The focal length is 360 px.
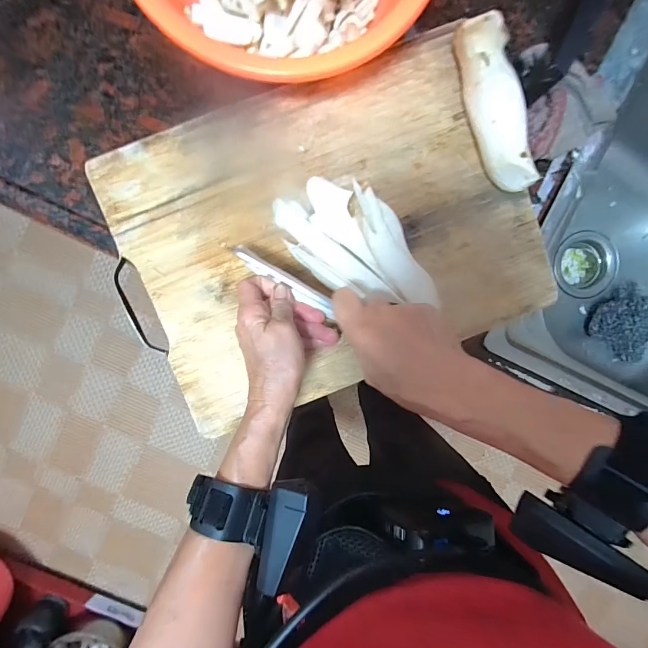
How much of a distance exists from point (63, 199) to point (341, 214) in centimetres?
28.0

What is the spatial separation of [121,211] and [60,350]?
1.082 meters

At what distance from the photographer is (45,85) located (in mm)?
345

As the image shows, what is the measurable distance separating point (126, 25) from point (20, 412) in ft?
4.082

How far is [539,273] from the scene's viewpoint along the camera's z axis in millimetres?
362

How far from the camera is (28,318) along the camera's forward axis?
1146mm

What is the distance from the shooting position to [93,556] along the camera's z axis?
1.158m

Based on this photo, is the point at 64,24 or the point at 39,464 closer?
the point at 64,24

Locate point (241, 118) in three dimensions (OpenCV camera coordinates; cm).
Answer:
(-7.6, -18.9, 32.8)

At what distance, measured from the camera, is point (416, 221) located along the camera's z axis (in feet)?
1.146

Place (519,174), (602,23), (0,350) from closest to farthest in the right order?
1. (519,174)
2. (602,23)
3. (0,350)

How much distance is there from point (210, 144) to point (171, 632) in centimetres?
37.2

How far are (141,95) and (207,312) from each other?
0.731ft

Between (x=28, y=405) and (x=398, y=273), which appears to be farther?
(x=28, y=405)

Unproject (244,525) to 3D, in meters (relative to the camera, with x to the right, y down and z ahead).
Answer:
(-0.056, 0.142, 0.251)

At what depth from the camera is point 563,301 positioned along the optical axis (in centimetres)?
61.3

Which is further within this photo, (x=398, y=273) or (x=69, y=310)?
(x=69, y=310)

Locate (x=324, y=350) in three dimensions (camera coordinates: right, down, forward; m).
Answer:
(0.001, 0.027, 0.355)

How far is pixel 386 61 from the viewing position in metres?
0.332

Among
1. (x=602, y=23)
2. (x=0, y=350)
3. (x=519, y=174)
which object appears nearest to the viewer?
(x=519, y=174)

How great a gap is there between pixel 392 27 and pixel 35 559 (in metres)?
1.634

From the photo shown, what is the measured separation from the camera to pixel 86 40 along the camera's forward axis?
1.121 feet

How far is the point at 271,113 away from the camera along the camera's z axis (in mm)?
330
